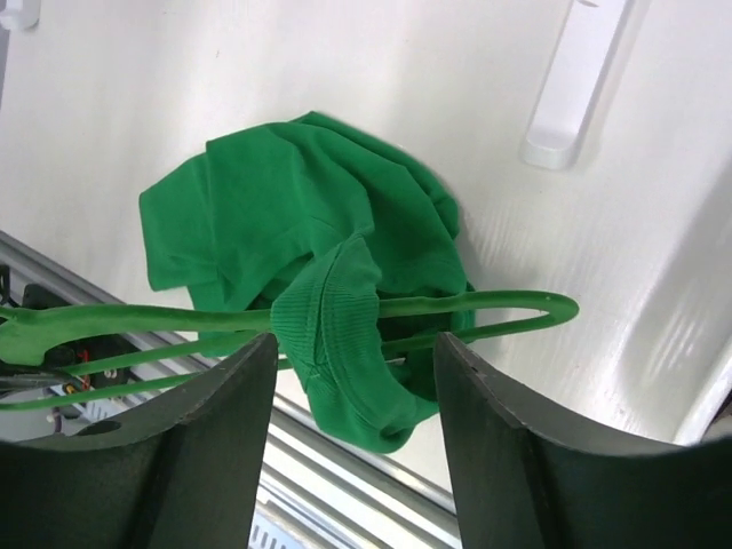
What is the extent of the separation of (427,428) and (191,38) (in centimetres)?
41.6

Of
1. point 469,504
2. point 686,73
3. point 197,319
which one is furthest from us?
point 686,73

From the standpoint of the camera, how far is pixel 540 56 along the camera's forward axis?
296 millimetres

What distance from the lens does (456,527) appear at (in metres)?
0.343

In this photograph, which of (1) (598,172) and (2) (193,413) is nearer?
(2) (193,413)

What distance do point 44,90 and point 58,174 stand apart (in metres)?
0.103

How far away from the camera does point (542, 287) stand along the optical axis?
0.304m

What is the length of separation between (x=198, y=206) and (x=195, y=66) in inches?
5.43

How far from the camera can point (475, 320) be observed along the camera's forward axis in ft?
1.037

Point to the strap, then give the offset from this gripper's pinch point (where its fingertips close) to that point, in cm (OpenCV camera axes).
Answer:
(503, 300), offset (6.7, -1.0, 5.6)

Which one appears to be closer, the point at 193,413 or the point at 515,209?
the point at 193,413

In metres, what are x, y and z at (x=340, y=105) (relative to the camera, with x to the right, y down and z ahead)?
(-0.021, -0.140, 0.362)

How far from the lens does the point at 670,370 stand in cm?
27.5

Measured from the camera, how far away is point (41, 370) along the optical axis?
0.727ft

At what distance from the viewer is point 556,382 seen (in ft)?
0.998

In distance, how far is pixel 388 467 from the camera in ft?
1.196

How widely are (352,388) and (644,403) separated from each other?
21.1cm

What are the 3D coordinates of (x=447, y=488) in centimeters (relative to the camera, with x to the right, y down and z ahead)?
(6.3, 16.3, 34.4)
